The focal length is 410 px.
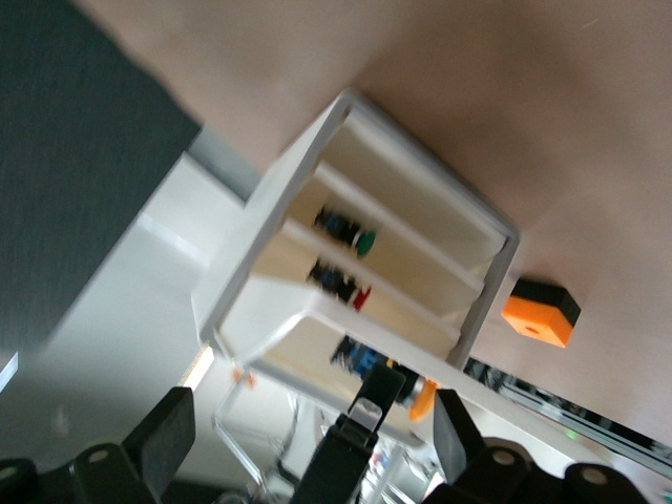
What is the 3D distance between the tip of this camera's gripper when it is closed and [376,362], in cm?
11.3

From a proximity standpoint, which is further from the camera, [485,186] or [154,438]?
[485,186]

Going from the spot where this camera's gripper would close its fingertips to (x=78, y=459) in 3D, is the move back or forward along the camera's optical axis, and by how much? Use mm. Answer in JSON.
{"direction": "back", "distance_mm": 61}

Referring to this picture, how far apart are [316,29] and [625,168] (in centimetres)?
29.2

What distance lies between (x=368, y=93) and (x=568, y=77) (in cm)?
19.7

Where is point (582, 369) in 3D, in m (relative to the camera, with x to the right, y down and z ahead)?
(0.537, 0.249, 0.893)

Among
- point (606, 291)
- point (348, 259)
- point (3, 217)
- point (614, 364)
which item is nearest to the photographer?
point (348, 259)

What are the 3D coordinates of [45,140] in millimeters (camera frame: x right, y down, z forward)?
(-1652, -654, 2268)

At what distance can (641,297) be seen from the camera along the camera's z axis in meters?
0.489

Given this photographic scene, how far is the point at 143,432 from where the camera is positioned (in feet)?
0.385

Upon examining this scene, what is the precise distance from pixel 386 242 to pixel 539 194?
182mm

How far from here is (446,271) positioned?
1.593 feet

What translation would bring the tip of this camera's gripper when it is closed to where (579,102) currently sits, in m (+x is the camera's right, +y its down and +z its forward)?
(0.184, -0.174, 0.128)

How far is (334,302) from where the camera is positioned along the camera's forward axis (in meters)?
0.207

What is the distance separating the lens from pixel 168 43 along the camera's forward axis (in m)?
0.556

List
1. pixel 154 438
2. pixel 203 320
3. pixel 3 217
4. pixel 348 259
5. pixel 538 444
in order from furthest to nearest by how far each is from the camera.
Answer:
1. pixel 3 217
2. pixel 348 259
3. pixel 203 320
4. pixel 538 444
5. pixel 154 438

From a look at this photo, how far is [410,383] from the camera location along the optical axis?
28.3 cm

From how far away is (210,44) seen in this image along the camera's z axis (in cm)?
50.1

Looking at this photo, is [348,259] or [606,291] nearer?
[348,259]

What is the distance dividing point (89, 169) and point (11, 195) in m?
0.416

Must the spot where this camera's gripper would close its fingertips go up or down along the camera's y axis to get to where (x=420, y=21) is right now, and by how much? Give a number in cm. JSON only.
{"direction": "up", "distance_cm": 23.9}

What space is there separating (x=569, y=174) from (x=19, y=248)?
9.204 feet

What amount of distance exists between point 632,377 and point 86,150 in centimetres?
277.3

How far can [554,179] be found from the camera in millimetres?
383

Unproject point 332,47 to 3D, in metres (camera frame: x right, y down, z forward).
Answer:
(-0.007, -0.199, 0.386)

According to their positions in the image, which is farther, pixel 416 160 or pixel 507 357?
pixel 507 357

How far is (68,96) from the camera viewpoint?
2.289m
